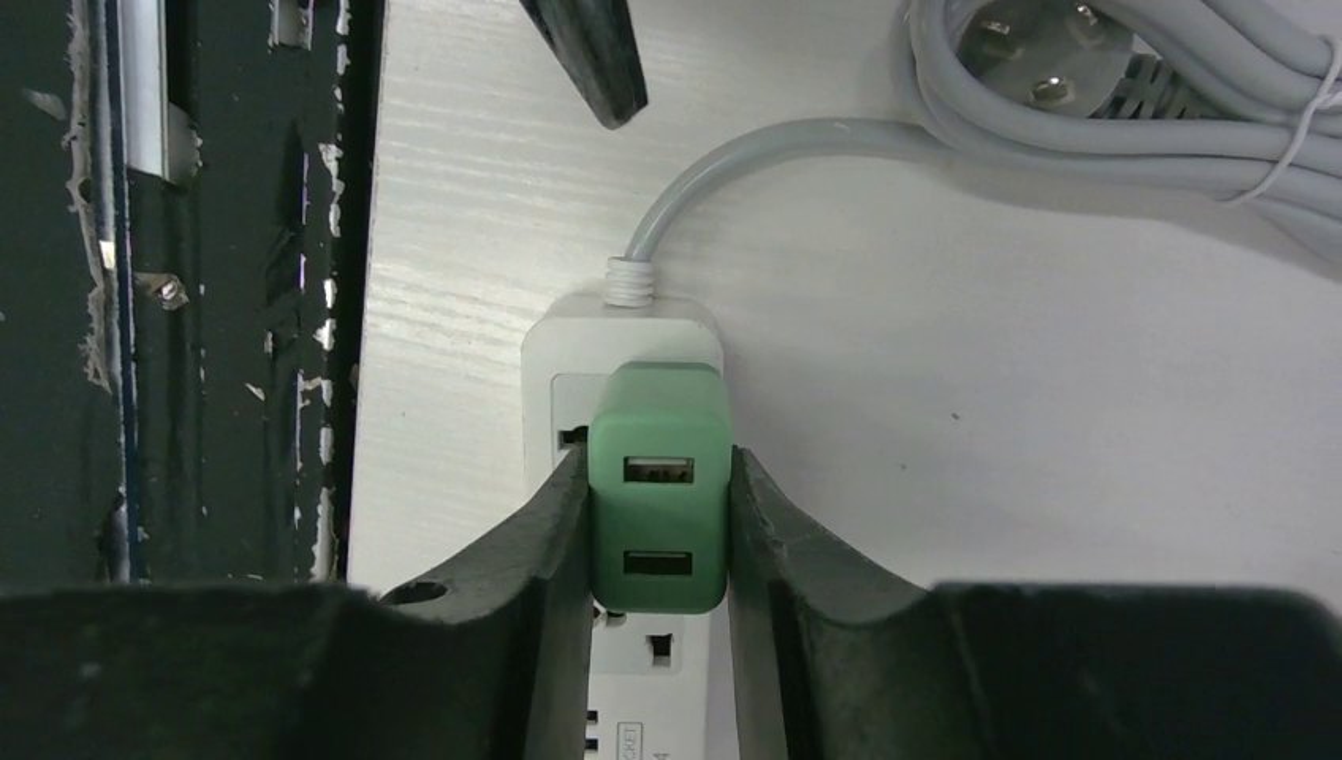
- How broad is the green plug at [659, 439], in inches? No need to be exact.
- 1 in
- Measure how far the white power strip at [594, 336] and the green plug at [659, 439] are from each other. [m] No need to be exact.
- 0.05 m
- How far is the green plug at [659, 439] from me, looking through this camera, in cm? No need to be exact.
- 12 cm
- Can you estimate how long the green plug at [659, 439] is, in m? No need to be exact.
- 0.05 m
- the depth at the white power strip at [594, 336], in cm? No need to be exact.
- 16 cm
